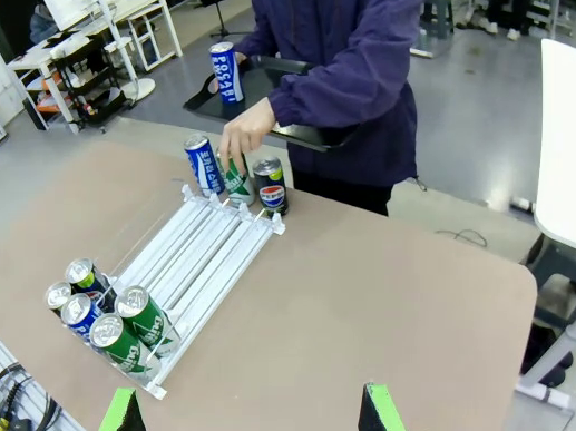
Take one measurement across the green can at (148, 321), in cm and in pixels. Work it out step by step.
Physical span ≈ 5.2 cm
Opposite edges: (134, 333), (162, 310)
Span in pixels = √((162 − 134)² + (333 − 310)²) = 36 px
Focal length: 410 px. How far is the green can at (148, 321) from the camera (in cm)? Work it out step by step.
Depth = focal length × physical span / span in pixels = 410 × 5.2 / 36 = 59.2 cm
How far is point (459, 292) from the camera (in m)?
0.60
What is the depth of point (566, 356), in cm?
123.2
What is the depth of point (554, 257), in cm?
113.0
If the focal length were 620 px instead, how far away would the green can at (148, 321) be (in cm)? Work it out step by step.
Depth = focal length × physical span / span in pixels = 620 × 5.2 / 36 = 89.6 cm
